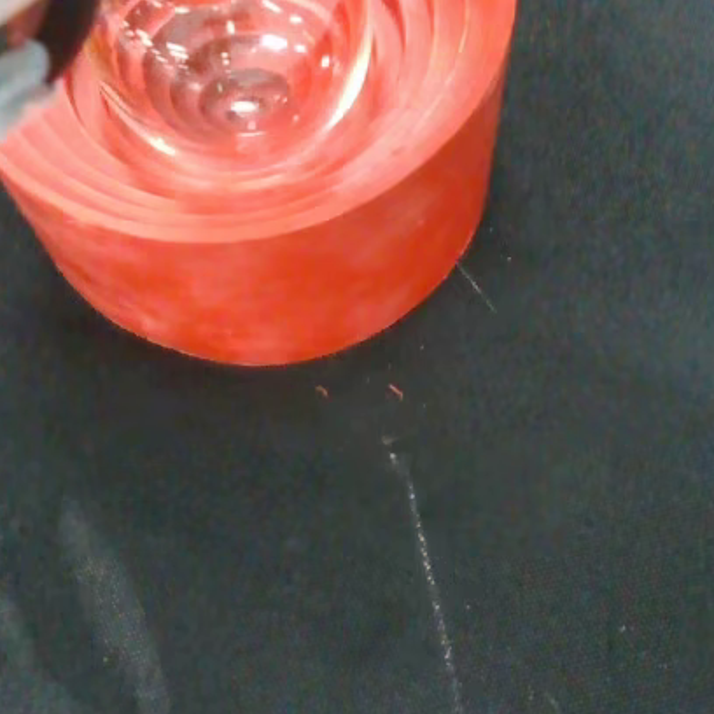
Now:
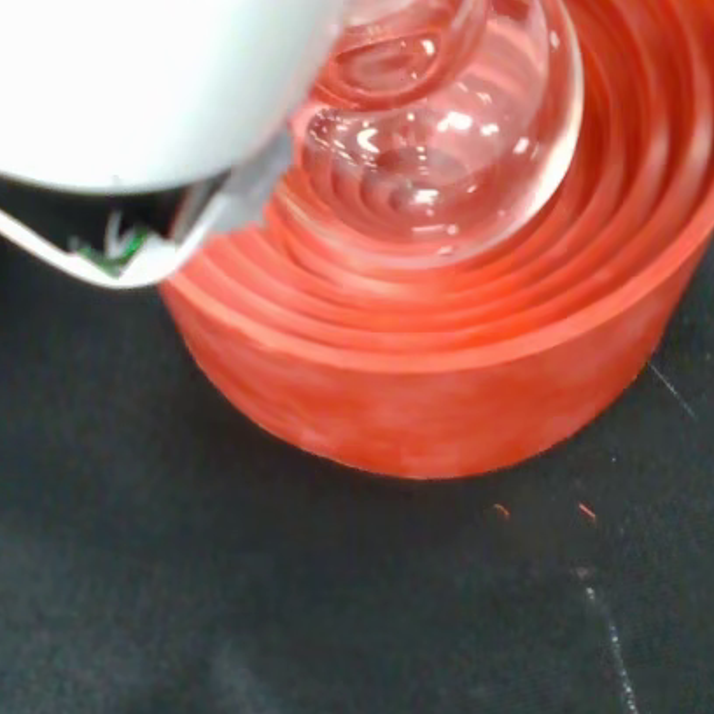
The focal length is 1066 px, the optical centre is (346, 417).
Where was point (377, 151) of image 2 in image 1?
[187, 54]
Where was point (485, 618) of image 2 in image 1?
[302, 482]
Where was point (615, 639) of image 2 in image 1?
[412, 496]
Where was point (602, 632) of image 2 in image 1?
[402, 491]
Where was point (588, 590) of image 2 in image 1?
[392, 456]
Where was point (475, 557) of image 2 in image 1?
[296, 430]
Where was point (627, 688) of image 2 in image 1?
[421, 538]
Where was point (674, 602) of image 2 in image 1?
[466, 467]
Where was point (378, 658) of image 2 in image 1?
[207, 517]
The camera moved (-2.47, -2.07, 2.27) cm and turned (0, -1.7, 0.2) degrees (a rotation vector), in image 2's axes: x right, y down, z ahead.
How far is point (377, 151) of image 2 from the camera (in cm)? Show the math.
In image 1: (187, 54)
Lens distortion: small
Without the rotation = (187, 54) rotated by (0, 1.7, -0.2) degrees = (218, 56)
Parallax in x = 218 - 377 = -159 px
Pixels from centre = 218 - 346 = -128 px
Depth = (focal length * move right - pixels from centre * move ahead) / parallax = (1066 * (-2.47) - (-128) * 2.27) / (-159) = (-2633.02 - (-290.56)) / (-159) = -2342.46 / (-159) = 14.7 cm
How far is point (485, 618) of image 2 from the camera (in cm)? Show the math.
In image 1: (302, 482)
Lens distortion: small
Without the rotation = (302, 482) rotated by (0, 1.7, -0.2) degrees = (334, 482)
Parallax in x = 334 - 485 = -151 px
Pixels from centre = 334 - 346 = -12 px
Depth = (focal length * move right - pixels from centre * move ahead) / parallax = (1066 * (-2.47) - (-12) * 2.27) / (-151) = (-2633.02 - (-27.24)) / (-151) = -2605.78 / (-151) = 17.3 cm
